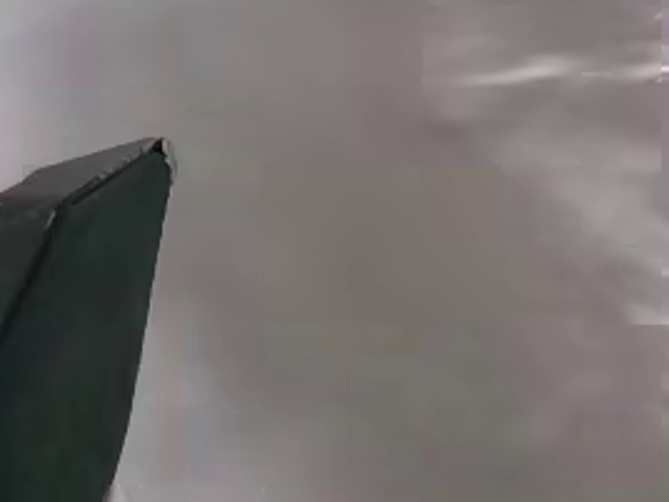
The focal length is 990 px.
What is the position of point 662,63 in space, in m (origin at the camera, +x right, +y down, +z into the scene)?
(0.077, -0.044, 0.225)

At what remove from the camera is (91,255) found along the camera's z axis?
0.269ft

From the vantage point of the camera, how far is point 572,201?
20.8 centimetres

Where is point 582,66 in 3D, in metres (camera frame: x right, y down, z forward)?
(0.058, -0.043, 0.225)

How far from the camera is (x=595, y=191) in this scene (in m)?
0.209

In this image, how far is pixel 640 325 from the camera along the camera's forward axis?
0.194m

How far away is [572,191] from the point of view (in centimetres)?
20.9

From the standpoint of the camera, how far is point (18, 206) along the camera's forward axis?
3.17 inches

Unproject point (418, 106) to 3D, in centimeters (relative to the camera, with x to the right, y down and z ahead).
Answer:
(1.9, -3.3, 21.9)

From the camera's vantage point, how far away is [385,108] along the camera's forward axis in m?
0.218

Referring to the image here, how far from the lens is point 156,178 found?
0.102m

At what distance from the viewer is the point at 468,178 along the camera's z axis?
0.211 metres
